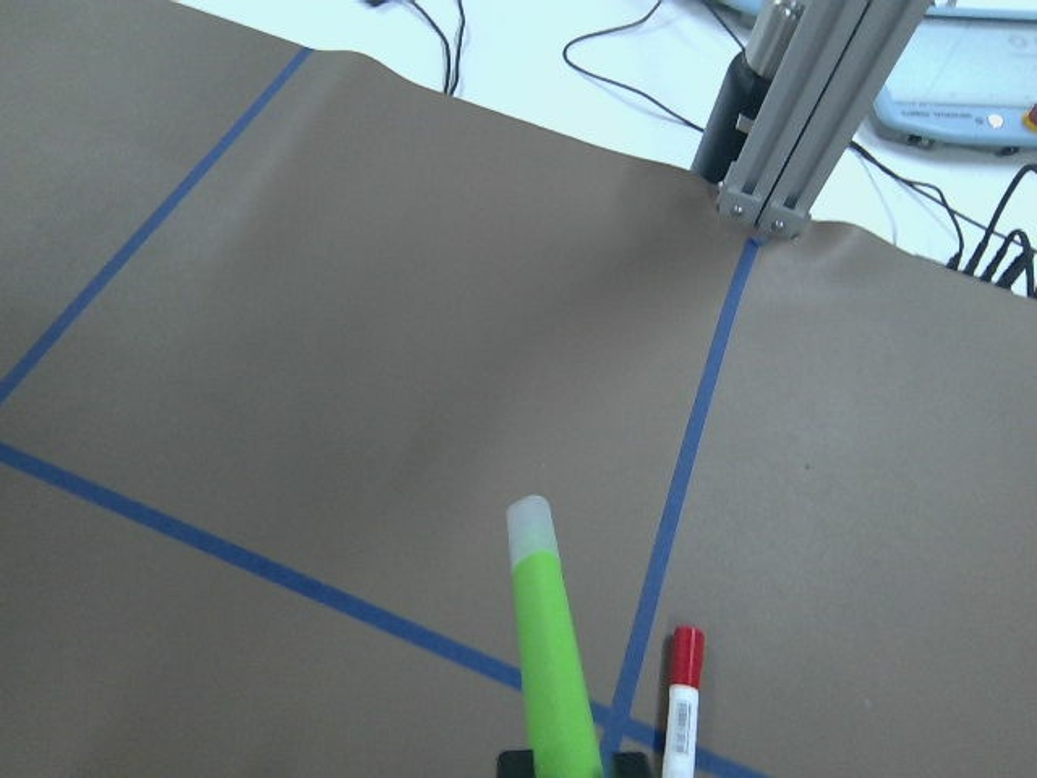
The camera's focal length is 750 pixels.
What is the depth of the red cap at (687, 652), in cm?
36.2
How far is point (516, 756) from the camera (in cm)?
15.0
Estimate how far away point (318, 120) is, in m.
0.603
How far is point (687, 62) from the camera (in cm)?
82.7
